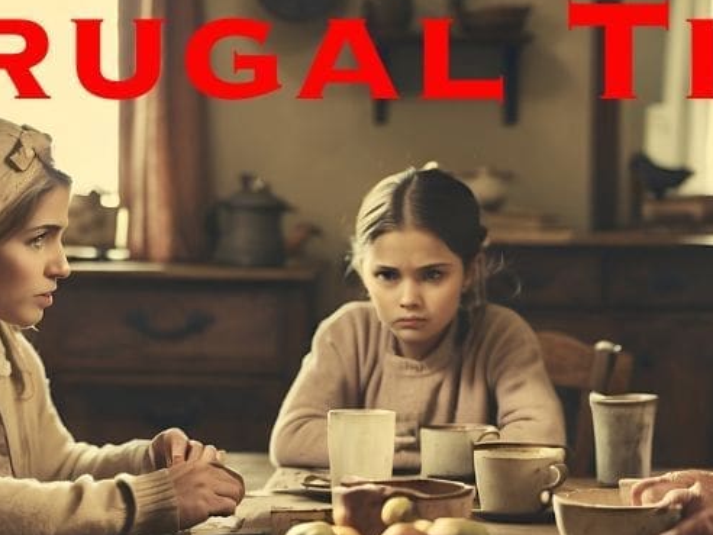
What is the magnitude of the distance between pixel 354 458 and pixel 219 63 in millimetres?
3287

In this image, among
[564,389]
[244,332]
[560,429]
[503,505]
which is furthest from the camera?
[244,332]

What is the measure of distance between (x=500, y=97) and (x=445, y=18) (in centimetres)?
32

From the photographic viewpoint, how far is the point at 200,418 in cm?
502

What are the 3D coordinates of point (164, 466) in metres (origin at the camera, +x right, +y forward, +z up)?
(-0.28, 2.49, -0.29)

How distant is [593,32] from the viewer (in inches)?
216

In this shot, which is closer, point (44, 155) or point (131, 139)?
point (44, 155)

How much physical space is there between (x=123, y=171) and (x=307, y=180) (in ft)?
1.97

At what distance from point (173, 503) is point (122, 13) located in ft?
11.7

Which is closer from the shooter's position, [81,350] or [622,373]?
[622,373]

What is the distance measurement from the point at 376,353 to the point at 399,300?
0.48ft

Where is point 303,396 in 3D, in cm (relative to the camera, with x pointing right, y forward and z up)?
(-10, 304, -23)

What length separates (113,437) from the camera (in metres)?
5.04

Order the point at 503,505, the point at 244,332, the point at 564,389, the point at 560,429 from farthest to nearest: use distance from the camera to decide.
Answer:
the point at 244,332 > the point at 564,389 > the point at 560,429 > the point at 503,505

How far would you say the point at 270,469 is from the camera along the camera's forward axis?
2.86m

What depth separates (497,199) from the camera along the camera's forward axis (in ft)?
17.0

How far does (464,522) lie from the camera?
1.82 meters

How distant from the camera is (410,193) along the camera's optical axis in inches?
122

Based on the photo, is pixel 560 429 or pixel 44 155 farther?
pixel 560 429

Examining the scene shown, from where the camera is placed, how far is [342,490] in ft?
6.55

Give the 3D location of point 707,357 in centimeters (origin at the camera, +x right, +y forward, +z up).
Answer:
(105, 499, -27)

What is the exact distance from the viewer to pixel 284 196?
5530 millimetres

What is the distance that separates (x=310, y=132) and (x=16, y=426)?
3.07 metres
